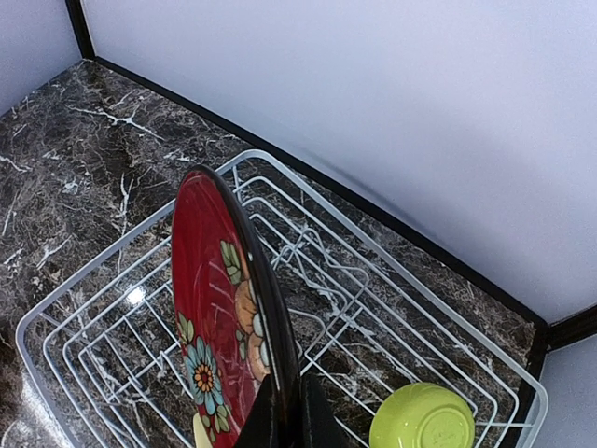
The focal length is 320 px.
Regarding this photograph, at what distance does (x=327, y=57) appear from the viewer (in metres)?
0.344

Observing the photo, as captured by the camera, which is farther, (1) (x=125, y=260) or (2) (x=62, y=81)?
(2) (x=62, y=81)

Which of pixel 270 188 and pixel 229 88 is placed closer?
pixel 270 188

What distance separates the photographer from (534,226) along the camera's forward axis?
313mm

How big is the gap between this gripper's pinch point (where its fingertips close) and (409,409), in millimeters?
224

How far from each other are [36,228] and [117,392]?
27.6 centimetres

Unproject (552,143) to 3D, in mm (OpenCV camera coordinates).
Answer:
(265, -83, 240)

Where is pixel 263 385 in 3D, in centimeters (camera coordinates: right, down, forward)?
(-0.7, 4.5, 8.2)

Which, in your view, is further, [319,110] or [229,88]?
[229,88]

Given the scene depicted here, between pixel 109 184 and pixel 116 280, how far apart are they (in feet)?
0.525

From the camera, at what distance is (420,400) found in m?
0.251

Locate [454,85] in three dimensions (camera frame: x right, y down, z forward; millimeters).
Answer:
(168, -142, 275)

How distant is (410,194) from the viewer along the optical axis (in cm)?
41.5

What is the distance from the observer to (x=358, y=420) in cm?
29.4

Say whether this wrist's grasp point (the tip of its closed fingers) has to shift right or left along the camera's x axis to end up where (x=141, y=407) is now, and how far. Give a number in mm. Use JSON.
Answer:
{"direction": "left", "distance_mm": 159}

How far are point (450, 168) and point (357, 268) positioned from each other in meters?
0.168

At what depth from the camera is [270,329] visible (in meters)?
0.072

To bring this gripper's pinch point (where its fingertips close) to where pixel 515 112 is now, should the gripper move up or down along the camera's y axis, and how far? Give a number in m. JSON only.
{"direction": "up", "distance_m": 0.164}

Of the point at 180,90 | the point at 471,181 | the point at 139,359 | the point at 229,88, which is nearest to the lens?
the point at 139,359

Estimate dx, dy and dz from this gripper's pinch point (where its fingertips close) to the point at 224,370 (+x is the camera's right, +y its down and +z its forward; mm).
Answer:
(-33, 20, 52)

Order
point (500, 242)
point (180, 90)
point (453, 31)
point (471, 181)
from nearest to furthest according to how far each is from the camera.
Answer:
point (453, 31) < point (471, 181) < point (500, 242) < point (180, 90)

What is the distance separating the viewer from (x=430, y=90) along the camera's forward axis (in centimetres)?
29.6

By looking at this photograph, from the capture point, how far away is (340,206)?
0.439 m

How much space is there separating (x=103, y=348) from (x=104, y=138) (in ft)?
1.157

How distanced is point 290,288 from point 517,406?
0.347m

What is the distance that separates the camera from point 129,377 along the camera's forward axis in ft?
0.963

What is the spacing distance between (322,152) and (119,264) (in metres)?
0.322
